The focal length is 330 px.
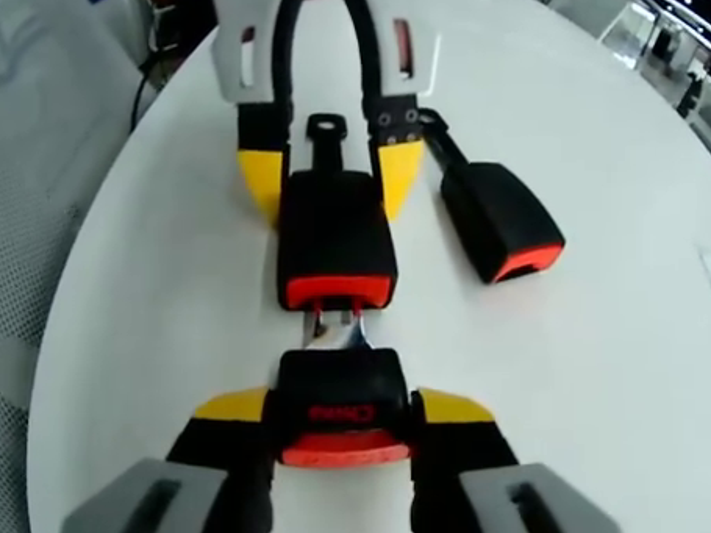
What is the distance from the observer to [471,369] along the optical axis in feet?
0.470

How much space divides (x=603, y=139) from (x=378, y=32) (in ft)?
1.099

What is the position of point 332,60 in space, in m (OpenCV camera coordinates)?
(-0.020, -0.203, 0.280)

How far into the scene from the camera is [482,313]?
15.9 centimetres

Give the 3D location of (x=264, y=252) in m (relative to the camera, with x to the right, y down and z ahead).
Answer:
(-0.046, -0.007, 0.163)

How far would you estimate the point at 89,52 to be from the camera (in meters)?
0.153

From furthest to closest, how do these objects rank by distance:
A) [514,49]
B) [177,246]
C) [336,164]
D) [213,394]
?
[514,49] → [336,164] → [177,246] → [213,394]

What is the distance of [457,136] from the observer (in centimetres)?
23.2

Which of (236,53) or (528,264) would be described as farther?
(528,264)

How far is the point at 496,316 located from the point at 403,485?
0.093 meters

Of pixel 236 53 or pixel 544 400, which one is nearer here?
pixel 236 53

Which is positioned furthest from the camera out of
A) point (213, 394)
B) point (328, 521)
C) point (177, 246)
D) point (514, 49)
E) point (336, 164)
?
point (514, 49)

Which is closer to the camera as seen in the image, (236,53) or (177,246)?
(236,53)

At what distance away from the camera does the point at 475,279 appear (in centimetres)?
16.9

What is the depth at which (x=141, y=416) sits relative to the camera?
0.370 ft

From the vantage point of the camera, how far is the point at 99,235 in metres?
0.154

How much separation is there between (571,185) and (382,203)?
18.2 cm

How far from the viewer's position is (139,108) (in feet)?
0.730

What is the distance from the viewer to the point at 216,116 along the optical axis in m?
0.218

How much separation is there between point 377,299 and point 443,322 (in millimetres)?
37

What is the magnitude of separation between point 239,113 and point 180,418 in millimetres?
135

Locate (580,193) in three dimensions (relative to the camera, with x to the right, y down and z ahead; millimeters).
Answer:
(186, -57, 222)

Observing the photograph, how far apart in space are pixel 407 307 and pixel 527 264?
2.81 inches
